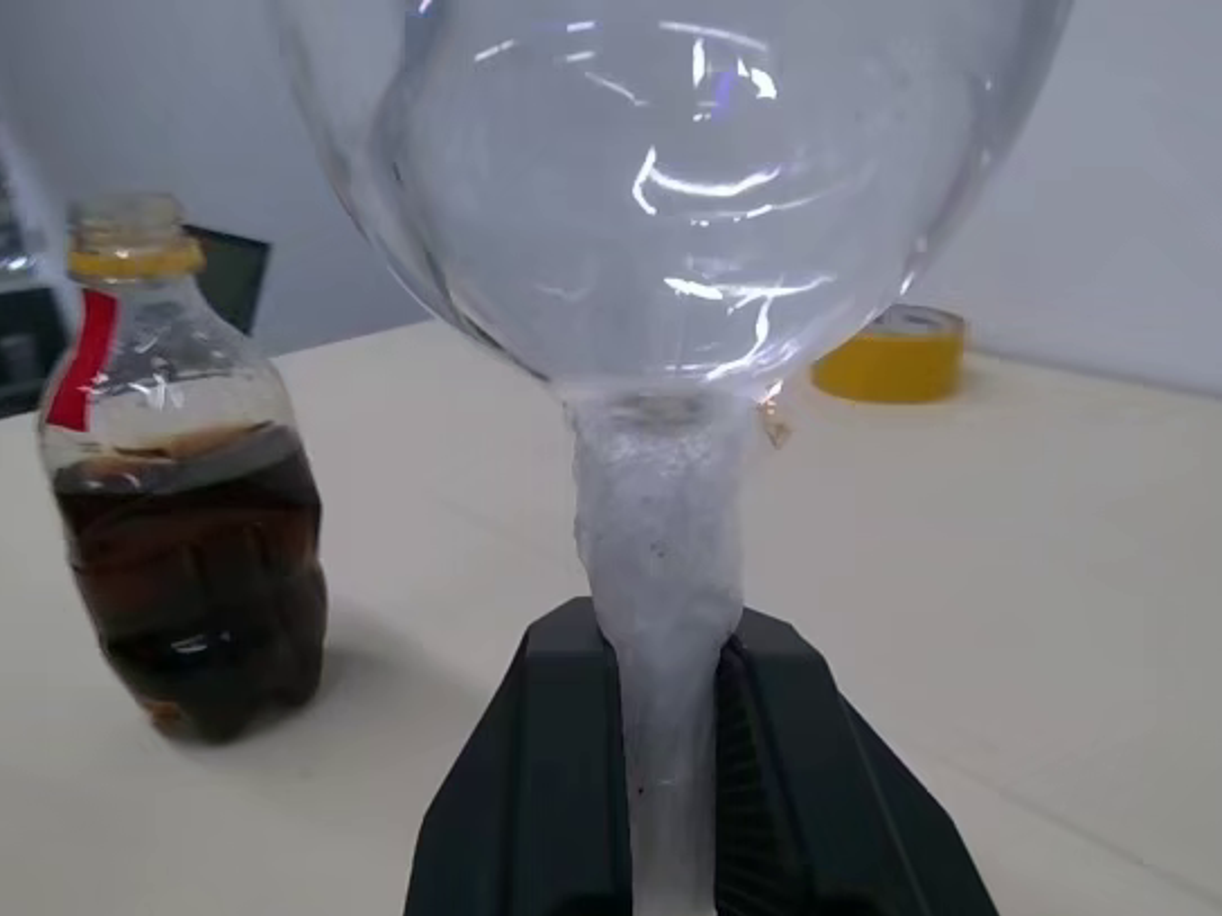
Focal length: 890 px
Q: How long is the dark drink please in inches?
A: 6.5 inches
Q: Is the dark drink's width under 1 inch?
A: no
